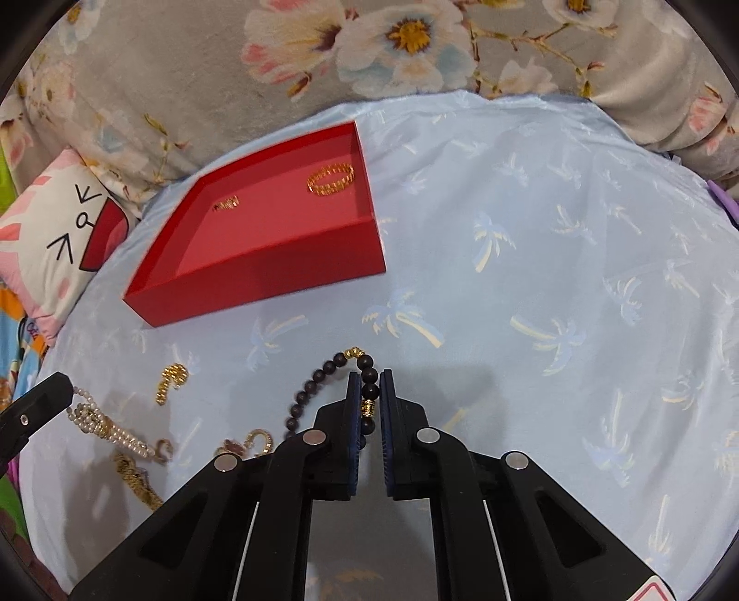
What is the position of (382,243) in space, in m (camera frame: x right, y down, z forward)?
(0.009, -0.055, 0.227)

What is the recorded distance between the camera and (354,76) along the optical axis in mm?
350

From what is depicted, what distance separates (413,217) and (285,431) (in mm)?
194

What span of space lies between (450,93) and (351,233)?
0.397 metres

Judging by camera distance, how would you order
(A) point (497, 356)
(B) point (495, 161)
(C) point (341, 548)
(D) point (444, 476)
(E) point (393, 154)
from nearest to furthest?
(D) point (444, 476) < (C) point (341, 548) < (A) point (497, 356) < (B) point (495, 161) < (E) point (393, 154)

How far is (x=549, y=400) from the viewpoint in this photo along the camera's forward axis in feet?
0.413

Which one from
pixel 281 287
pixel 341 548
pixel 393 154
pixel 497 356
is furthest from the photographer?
pixel 393 154

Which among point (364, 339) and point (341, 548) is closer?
point (341, 548)

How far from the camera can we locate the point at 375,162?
0.312m

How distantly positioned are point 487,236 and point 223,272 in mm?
199

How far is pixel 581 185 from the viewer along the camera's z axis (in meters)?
0.228

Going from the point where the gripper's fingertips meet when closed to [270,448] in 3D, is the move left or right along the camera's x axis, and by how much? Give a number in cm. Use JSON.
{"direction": "left", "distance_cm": 5.8}

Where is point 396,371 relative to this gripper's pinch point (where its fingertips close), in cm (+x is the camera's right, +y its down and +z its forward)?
(1.3, -0.3, 3.0)

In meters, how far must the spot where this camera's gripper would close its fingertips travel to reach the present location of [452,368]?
0.049

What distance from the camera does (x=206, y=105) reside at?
0.346m

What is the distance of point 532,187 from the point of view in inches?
8.92

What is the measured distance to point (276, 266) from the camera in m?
0.189

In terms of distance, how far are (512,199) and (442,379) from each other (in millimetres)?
179

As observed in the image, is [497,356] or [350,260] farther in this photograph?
[350,260]

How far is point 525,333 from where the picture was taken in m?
0.153

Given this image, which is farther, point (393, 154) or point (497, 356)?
point (393, 154)

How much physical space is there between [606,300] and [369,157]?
30.3 cm

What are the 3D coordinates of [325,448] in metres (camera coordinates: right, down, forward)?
(-0.013, 0.039, 0.074)

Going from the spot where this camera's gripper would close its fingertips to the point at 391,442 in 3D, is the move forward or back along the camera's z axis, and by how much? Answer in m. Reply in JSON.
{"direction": "back", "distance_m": 0.050}

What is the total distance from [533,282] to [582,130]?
37.4cm

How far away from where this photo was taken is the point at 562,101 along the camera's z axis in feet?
1.047

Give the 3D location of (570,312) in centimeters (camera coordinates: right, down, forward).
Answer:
(12.9, 0.1, 15.3)
